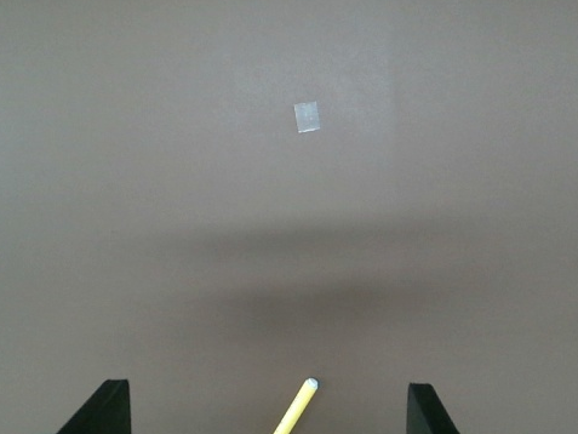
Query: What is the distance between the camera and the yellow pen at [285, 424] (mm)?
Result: 545 mm
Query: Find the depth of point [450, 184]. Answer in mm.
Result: 500 mm
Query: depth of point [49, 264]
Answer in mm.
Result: 542 mm
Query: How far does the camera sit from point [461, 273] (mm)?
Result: 513 mm
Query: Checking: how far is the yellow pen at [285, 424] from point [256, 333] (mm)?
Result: 113 mm
